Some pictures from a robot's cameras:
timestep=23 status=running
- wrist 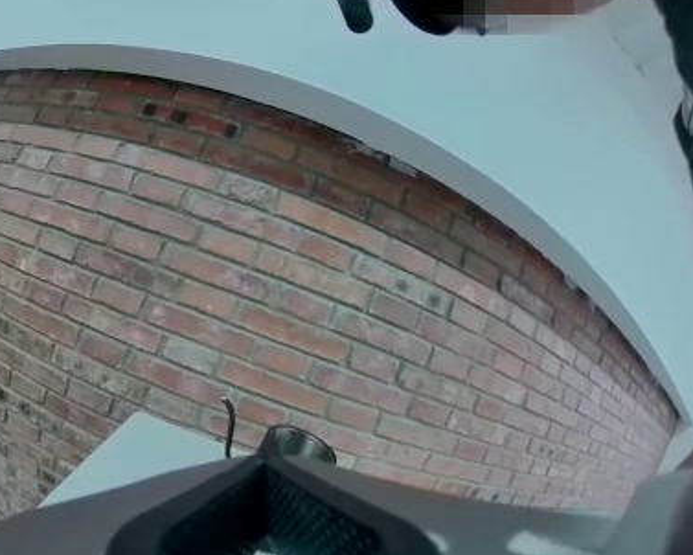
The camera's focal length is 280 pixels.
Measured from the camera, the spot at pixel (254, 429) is 48 centimeters away.
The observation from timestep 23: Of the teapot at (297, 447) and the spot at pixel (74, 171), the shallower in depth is the teapot at (297, 447).
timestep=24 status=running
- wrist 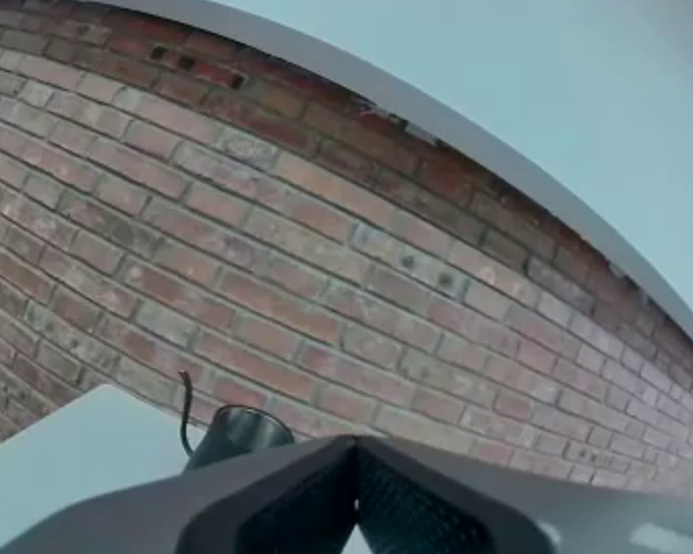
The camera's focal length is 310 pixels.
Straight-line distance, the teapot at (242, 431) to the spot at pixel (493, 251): 55 centimeters.
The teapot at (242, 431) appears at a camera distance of 37 centimeters.
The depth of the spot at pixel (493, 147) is 48 centimeters.
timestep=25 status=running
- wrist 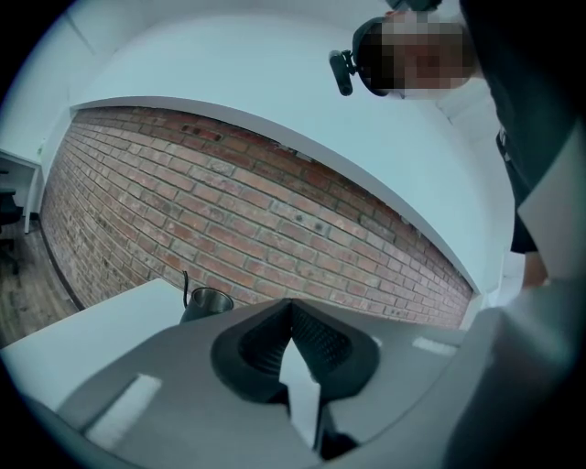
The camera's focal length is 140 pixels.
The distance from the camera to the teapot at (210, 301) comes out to 31 centimeters.
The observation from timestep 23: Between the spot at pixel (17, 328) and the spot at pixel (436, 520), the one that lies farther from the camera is the spot at pixel (17, 328).
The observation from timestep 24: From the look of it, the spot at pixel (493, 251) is 59 centimeters from the camera.
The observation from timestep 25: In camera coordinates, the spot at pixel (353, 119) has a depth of 41 centimeters.
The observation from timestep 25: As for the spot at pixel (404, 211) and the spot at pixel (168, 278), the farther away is the spot at pixel (404, 211).
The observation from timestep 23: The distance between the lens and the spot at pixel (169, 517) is 4 centimeters.
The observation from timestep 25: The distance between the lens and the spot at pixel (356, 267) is 56 centimeters.
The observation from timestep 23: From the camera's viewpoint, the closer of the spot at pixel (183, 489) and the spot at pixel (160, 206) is the spot at pixel (183, 489).
